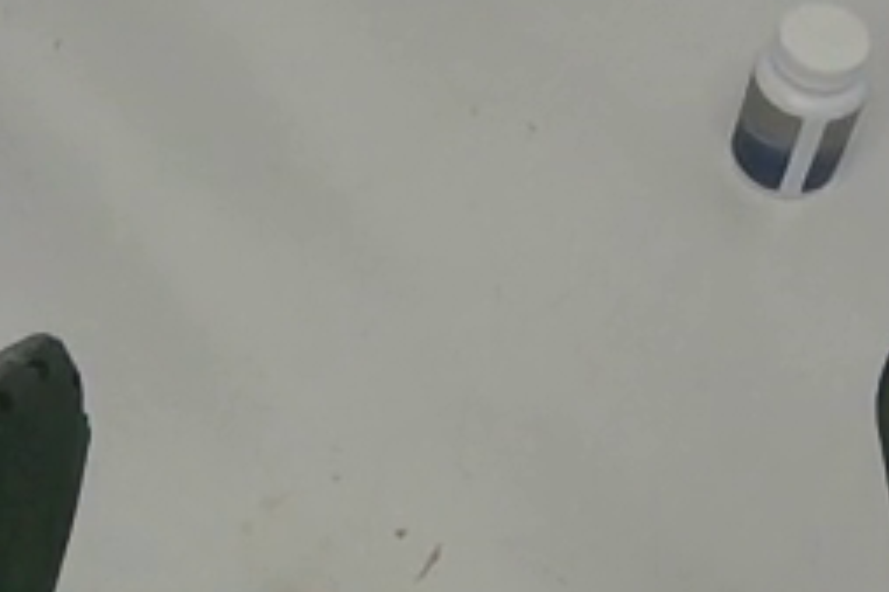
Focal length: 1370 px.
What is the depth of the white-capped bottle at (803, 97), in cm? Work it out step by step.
Actual size ≈ 8.8 cm
Opposite edges: (770, 187), (838, 7)
Apparent size = √((838 - 770)² + (187 - 7)²) = 192 px
Depth = focal length × actual size / apparent size = 1370 × 8.8 / 192 = 62.8 cm
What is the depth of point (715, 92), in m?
0.666
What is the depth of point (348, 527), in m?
0.536
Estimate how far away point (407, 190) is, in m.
0.626
